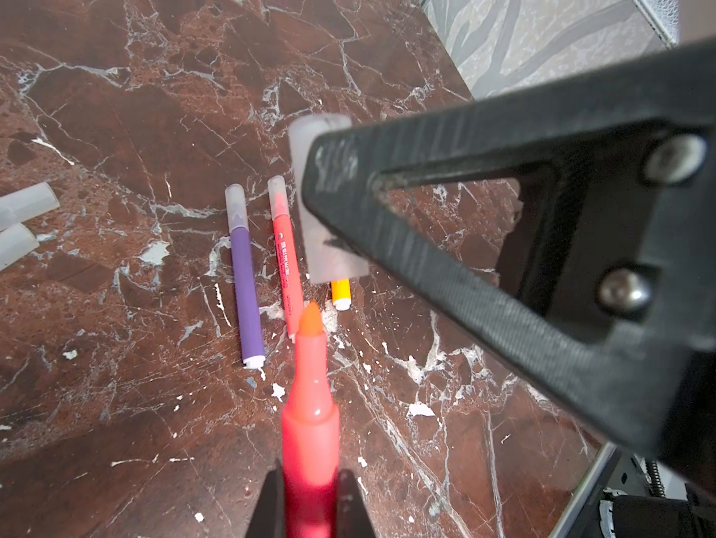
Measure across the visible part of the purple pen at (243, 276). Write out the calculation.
True size ≈ 13.5 cm
Opposite edges: (232, 185), (255, 368)
Apparent size = √((255 − 232)² + (368 − 185)²) = 184 px
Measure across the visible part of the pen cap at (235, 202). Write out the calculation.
True size ≈ 3.4 cm
Opposite edges: (233, 184), (238, 227)
Apparent size = √((238 − 233)² + (227 − 184)²) = 43 px
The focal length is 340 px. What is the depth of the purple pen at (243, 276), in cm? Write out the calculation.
Distance from the camera = focal length × true size / apparent size = 340 × 13.5 / 184 = 24.9 cm
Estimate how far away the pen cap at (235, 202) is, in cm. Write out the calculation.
Distance from the camera = focal length × true size / apparent size = 340 × 3.4 / 43 = 26.9 cm
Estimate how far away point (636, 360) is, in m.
0.057
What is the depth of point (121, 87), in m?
0.266
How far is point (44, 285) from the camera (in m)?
0.198
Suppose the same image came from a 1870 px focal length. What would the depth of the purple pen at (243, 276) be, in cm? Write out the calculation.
Distance from the camera = focal length × true size / apparent size = 1870 × 13.5 / 184 = 137.2 cm
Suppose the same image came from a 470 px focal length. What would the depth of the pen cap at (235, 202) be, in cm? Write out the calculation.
Distance from the camera = focal length × true size / apparent size = 470 × 3.4 / 43 = 37.2 cm
